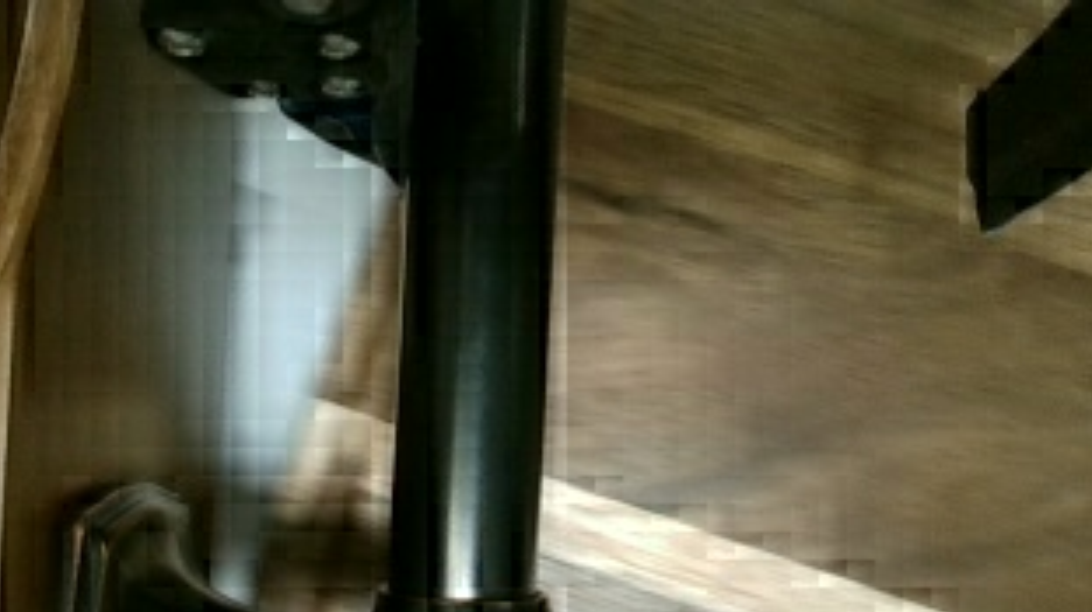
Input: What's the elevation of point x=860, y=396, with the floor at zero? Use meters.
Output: 0.000
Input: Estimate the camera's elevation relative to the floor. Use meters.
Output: 0.214
